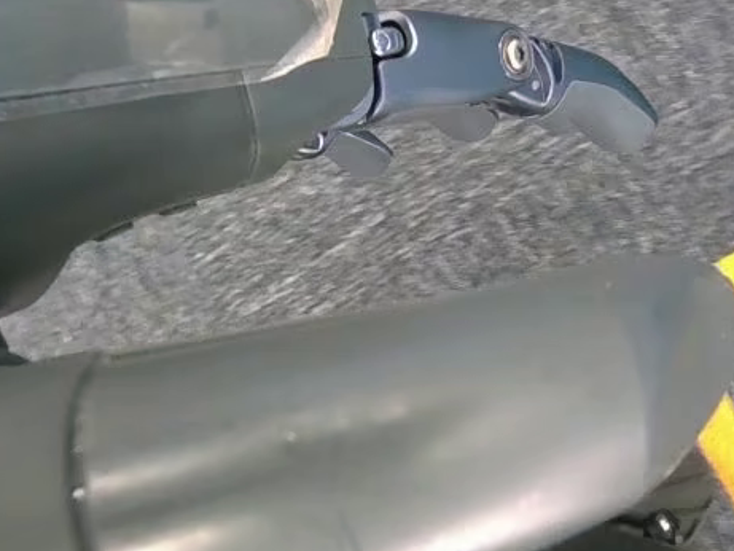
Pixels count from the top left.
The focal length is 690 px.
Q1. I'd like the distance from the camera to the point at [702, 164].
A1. 8.6 inches

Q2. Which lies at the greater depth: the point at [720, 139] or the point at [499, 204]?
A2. the point at [499, 204]

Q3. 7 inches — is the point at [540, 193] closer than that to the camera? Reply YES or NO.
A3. NO

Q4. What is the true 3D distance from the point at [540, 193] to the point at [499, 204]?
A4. 0.6 inches

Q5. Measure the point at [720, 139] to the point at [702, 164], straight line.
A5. 0.4 inches

